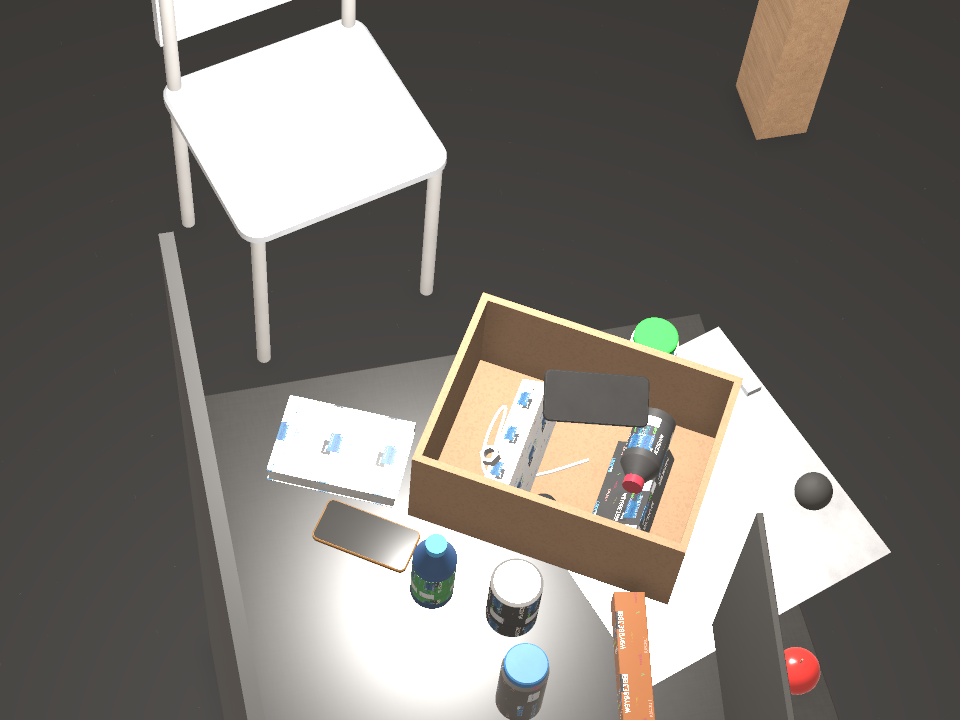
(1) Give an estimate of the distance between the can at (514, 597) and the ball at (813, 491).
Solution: Roughly 0.50 m.
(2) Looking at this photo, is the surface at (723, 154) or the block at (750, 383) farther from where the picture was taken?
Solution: The surface at (723, 154).
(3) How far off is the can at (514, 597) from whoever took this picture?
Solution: Roughly 2.73 m.
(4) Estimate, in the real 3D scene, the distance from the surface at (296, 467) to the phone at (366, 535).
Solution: Roughly 0.15 m.
